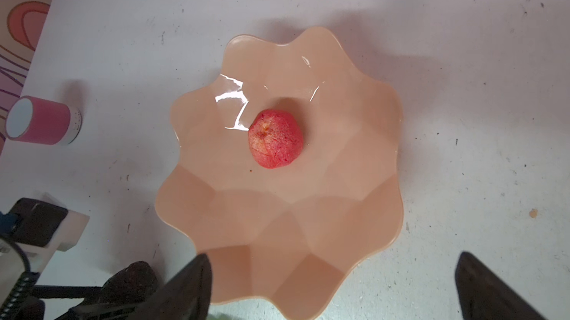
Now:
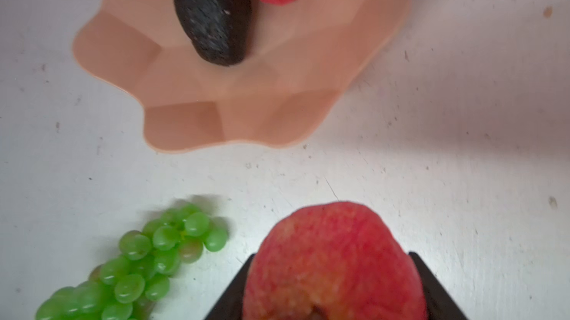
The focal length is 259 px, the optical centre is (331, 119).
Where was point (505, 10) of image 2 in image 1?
[495, 203]
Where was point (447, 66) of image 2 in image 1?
[443, 244]
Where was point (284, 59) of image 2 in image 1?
[307, 214]
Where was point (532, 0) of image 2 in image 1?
[520, 200]
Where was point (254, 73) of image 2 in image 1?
[282, 222]
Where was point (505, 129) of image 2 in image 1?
hidden
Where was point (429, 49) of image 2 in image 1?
[427, 226]
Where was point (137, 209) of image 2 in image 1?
hidden
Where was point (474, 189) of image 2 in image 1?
out of view
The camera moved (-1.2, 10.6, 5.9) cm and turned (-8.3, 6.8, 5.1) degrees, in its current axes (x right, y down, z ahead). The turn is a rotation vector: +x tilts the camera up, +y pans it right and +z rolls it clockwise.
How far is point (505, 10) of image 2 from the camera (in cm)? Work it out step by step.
Same point in image 1: (495, 203)
Lens distortion: small, but non-square pixels can throw off triangulation
Depth ≈ 20.6 cm
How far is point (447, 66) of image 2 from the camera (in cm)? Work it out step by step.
Same point in image 1: (443, 244)
Lens distortion: small, but non-square pixels can throw off triangulation
Depth ≈ 21.1 cm
